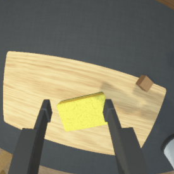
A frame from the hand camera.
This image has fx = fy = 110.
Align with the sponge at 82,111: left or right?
right
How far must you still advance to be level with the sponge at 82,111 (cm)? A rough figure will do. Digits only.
7
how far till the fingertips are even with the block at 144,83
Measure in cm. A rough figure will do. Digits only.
9
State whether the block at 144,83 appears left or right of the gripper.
right
